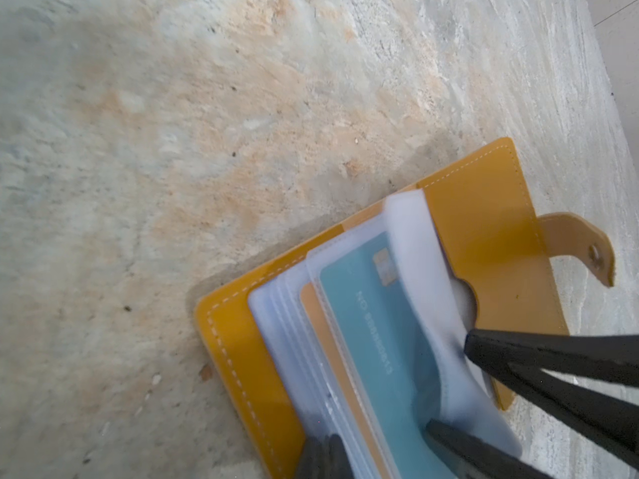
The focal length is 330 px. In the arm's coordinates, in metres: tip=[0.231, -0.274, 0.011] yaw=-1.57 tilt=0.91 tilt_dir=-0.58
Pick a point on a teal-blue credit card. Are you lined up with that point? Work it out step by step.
Teal-blue credit card: pixel (372, 327)
Going straight down, the gripper lands at: (301, 449)
Error right in the picture: about 0.016 m
Error up in the picture: about 0.033 m
Picture right, in the arm's axes = (cos(yaw), sin(yaw)) = (cos(-1.57), sin(-1.57)) = (0.001, -1.000)
Picture up, in the arm's axes = (-sin(yaw), cos(yaw)) = (1.000, 0.001)
Move = error right * picture right + error up * picture up = 0.016 * (0.001, -1.000) + 0.033 * (1.000, 0.001) = (0.033, -0.016) m
Goal = tip + move = (0.231, -0.274) + (0.033, -0.016) = (0.264, -0.290) m
Length of the move = sqrt(0.033^2 + (-0.016)^2) = 0.037 m
Lined up (within 0.02 m)? 0.037 >= 0.02, so no
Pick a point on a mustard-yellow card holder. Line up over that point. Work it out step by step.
Mustard-yellow card holder: pixel (507, 264)
Going straight down, the gripper lands at: (301, 449)
Error right in the picture: about 0.095 m
Error up in the picture: about 0.062 m
Picture right, in the arm's axes = (cos(yaw), sin(yaw)) = (cos(-1.57), sin(-1.57)) = (0.001, -1.000)
Picture up, in the arm's axes = (-sin(yaw), cos(yaw)) = (1.000, 0.001)
Move = error right * picture right + error up * picture up = 0.095 * (0.001, -1.000) + 0.062 * (1.000, 0.001) = (0.062, -0.095) m
Goal = tip + move = (0.231, -0.274) + (0.062, -0.095) = (0.293, -0.369) m
Length of the move = sqrt(0.062^2 + (-0.095)^2) = 0.113 m
Lined up to begin with (within 0.02 m)? 0.113 >= 0.02, so no
